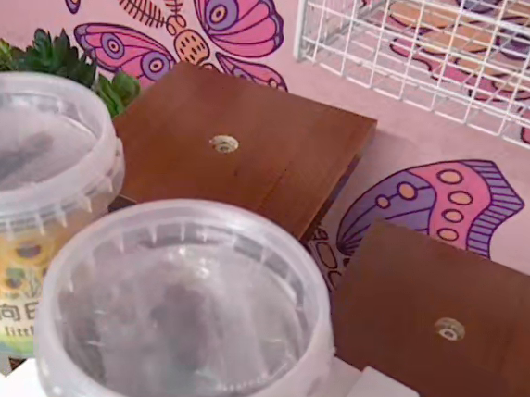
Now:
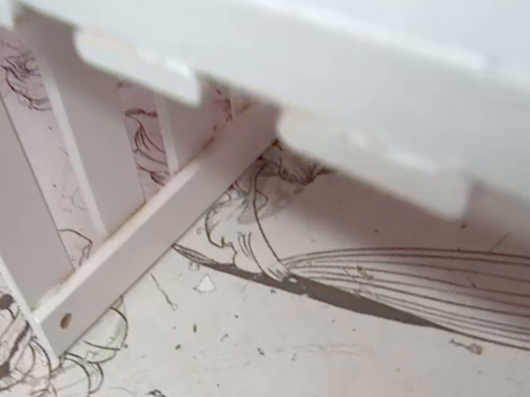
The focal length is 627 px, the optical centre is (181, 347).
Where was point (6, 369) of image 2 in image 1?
out of view
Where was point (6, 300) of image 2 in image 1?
out of view
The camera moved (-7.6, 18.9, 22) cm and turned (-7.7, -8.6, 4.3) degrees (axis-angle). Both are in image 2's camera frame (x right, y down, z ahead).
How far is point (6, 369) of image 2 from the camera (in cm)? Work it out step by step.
Match in image 1: out of view, so can't triangulate
Depth ≈ 21.9 cm
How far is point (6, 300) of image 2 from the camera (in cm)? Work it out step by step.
Match in image 1: out of view, so can't triangulate
Depth ≈ 23.7 cm
